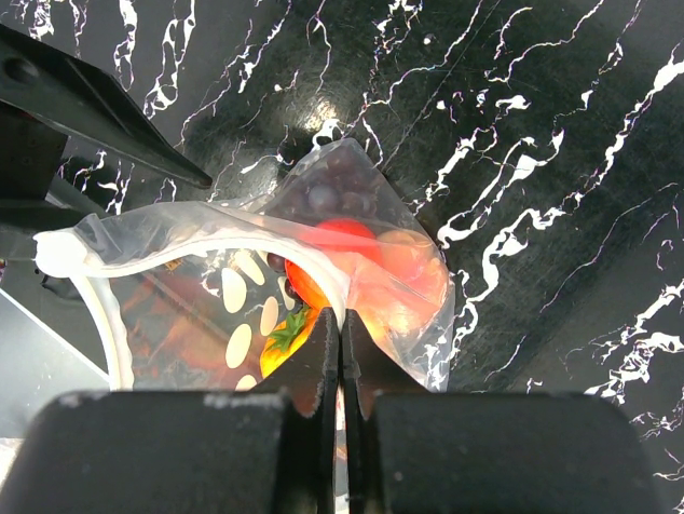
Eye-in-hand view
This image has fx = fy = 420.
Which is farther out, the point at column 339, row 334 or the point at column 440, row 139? point at column 440, row 139
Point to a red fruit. column 346, row 235
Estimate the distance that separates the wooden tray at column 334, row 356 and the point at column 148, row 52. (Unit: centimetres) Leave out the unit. No wooden tray visible.
